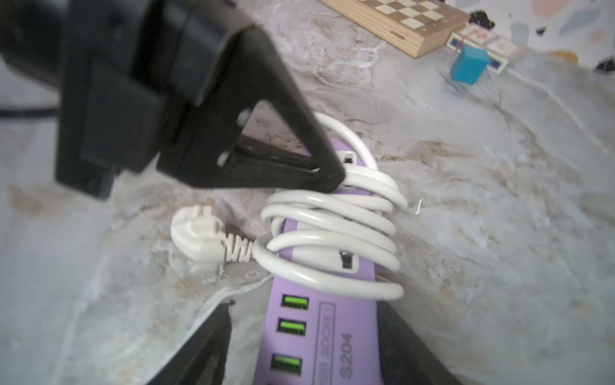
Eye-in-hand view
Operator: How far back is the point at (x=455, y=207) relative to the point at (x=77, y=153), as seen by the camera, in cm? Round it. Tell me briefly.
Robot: It's 13cm deeper.
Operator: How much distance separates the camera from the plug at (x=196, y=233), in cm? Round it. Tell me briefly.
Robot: Depth: 14cm.
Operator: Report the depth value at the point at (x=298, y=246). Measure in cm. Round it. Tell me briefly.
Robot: About 11cm from the camera.
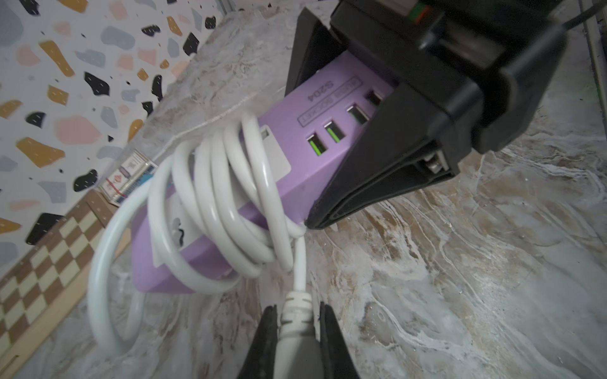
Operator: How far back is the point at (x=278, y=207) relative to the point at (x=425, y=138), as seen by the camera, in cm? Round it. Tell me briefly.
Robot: It's 2cm deeper.
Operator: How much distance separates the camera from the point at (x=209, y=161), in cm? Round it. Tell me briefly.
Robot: Depth: 9cm.
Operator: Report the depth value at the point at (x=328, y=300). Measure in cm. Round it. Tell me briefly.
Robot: About 22cm from the camera.
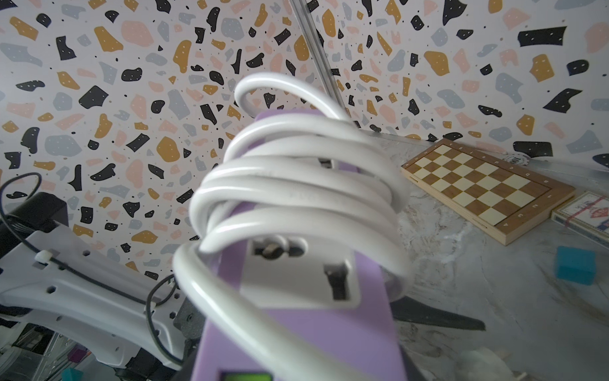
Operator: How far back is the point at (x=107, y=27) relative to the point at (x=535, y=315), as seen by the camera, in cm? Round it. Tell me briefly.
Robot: It's 20cm deeper.
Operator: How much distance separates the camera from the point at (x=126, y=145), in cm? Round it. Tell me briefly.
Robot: Depth: 57cm.
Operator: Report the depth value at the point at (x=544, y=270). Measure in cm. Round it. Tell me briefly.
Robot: About 32cm from the camera.
